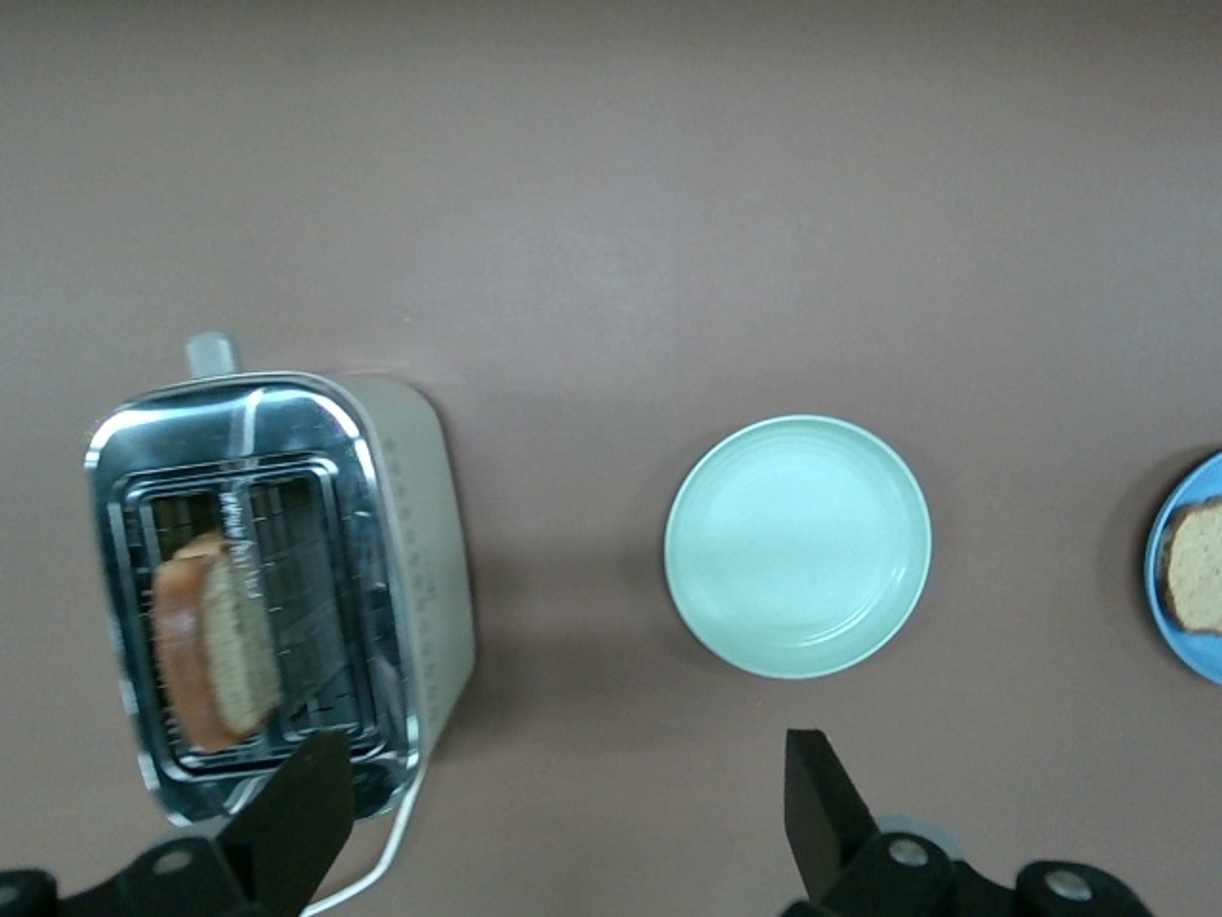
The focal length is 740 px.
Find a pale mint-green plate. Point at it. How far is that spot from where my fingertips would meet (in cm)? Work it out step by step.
Where the fingertips would meet: pixel (570, 746), depth ≈ 16.4 cm
Pale mint-green plate: pixel (799, 543), depth ≈ 56.4 cm
Ahead = object depth - fingertip depth = 56.4 - 16.4 = 40.0 cm
Right of the fingertips ≈ 14.9 cm
Down from the fingertips ≈ -0.4 cm
Total distance = sqrt(ahead^2 + right^2 + down^2) = sqrt(40.0^2 + 14.9^2 + (-0.4)^2) = 42.7 cm
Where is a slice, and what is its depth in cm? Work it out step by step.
Position in the image: (214, 648)
Opposite edges: (183, 549), (243, 738)
Span in the image = sqrt((243 - 183)^2 + (738 - 549)^2) = 198 px
Real span ≈ 9.9 cm
Distance = focal length * real span / span in the image = 740 * 9.9 / 198 = 37.0 cm
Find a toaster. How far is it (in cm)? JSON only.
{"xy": [319, 476], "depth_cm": 37.8}
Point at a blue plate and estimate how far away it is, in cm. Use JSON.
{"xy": [1194, 644], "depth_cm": 56.6}
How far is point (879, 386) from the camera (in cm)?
55.8
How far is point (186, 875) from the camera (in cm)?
10.0
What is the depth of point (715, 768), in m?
0.586
